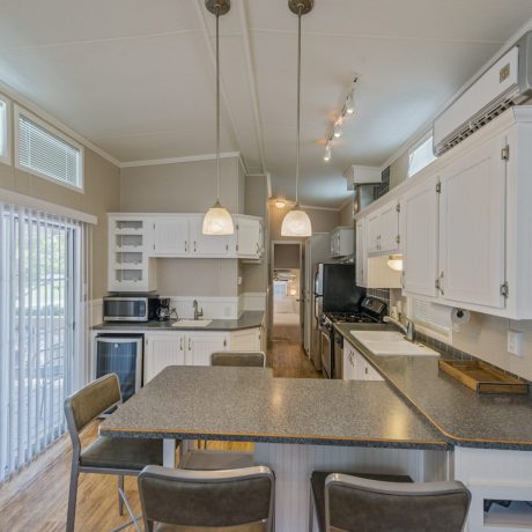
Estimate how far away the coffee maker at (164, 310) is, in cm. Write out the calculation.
Edges: (163, 297), (163, 321)
Actual size: about 27.5 cm
Size in the image = 321 - 297 = 24 px
Focal length: about 330 px
Distance from the camera = focal length * actual size / size in the image = 330 * 27.5 / 24 = 378.1 cm
